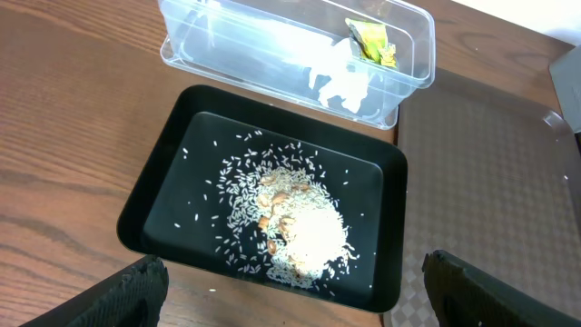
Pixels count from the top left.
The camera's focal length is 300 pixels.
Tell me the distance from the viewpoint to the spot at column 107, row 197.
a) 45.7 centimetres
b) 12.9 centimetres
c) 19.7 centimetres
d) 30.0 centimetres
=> d
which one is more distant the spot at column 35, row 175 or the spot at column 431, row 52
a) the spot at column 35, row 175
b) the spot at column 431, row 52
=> b
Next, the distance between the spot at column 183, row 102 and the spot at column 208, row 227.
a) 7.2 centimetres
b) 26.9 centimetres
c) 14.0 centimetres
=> c
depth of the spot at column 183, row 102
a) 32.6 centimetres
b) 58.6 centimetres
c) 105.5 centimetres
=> a
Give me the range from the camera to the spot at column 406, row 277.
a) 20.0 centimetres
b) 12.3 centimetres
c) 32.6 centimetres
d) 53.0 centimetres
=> c
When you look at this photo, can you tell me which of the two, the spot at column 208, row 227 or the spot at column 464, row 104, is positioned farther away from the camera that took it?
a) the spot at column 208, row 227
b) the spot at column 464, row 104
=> b
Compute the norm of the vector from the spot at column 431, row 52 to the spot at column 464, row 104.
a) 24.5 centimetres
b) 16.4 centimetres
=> b
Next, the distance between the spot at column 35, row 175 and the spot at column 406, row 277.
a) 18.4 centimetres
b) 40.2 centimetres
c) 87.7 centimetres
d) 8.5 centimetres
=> b
